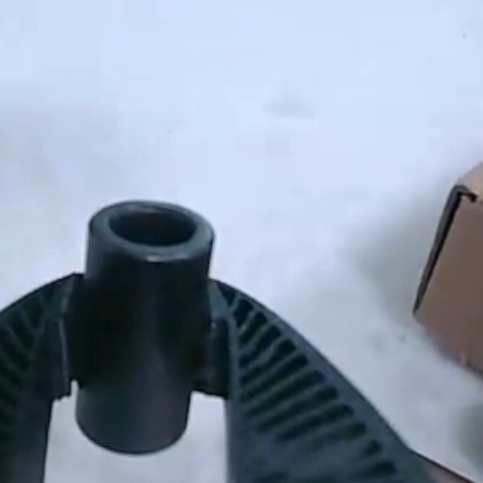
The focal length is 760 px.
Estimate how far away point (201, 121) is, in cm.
30.2
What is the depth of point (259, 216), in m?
0.252
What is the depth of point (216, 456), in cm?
17.8
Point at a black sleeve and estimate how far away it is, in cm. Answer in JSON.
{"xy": [143, 323], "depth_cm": 11.8}
